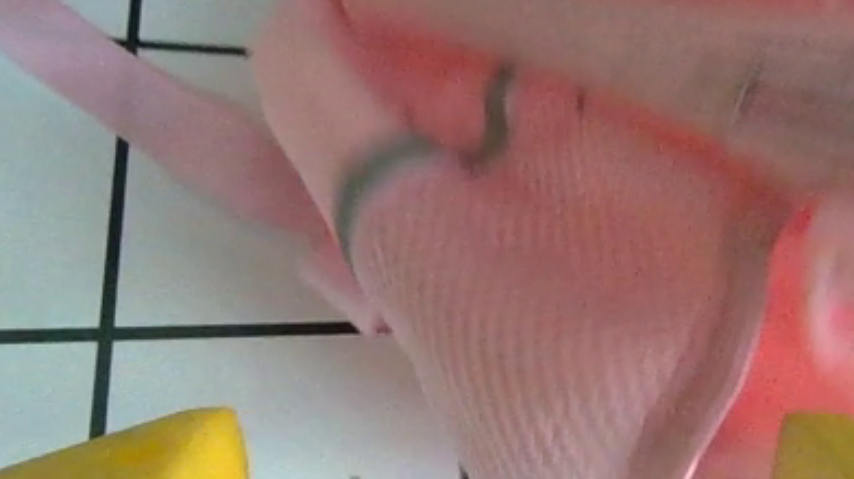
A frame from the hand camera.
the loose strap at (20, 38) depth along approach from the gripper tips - 19.2 centimeters
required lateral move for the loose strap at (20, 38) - left
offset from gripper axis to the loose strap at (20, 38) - 15.5 centimeters to the left, then 2.1 centimeters down
